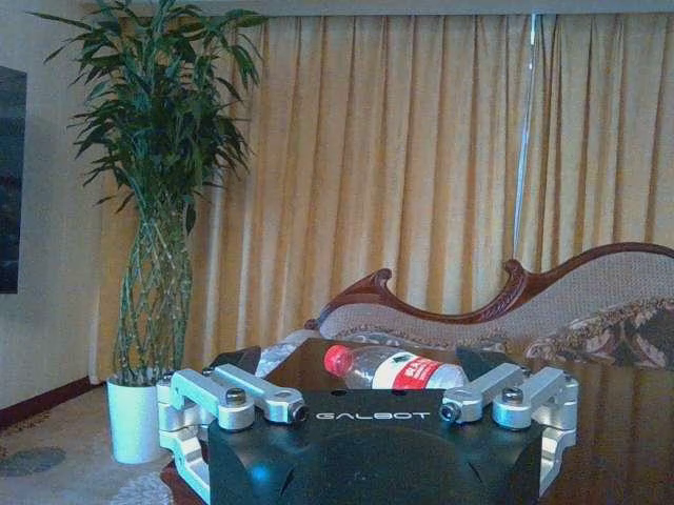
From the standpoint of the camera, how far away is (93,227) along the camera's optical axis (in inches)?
99.59

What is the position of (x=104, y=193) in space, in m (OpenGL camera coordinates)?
(-1.446, 0.400, -2.535)

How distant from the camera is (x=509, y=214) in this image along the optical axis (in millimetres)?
2288

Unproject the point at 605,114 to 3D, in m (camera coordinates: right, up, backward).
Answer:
(1.465, 0.795, -2.270)

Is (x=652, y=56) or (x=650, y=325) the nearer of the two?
(x=650, y=325)

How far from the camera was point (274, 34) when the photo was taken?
2464 millimetres

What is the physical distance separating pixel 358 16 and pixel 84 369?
8.841 ft

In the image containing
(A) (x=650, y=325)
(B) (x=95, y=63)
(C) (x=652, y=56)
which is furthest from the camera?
(C) (x=652, y=56)

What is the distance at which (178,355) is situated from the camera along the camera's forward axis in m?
1.898

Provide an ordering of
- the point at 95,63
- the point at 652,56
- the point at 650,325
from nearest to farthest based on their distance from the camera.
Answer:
the point at 650,325 < the point at 95,63 < the point at 652,56

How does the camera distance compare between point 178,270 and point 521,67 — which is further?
point 521,67

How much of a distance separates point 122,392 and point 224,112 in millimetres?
1648

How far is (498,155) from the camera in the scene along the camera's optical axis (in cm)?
229.9

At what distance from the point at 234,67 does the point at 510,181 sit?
174.0cm

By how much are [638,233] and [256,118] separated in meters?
2.256

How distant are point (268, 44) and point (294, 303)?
1.558 m

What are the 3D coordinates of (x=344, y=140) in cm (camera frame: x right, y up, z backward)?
(3.2, 68.5, -241.7)

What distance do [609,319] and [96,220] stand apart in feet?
8.989

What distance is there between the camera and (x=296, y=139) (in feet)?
8.035

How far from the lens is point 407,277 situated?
237.9 cm

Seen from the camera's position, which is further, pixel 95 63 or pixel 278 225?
pixel 278 225

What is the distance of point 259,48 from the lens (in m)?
2.473

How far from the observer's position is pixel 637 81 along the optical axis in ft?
7.386
